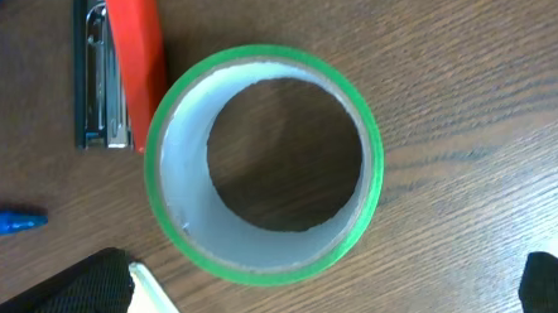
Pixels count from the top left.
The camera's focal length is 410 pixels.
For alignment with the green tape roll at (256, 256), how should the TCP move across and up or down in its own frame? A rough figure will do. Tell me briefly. You'd move 3 cm left and 5 cm down.
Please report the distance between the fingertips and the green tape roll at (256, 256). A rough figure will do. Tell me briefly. I'd put it at 8 cm.
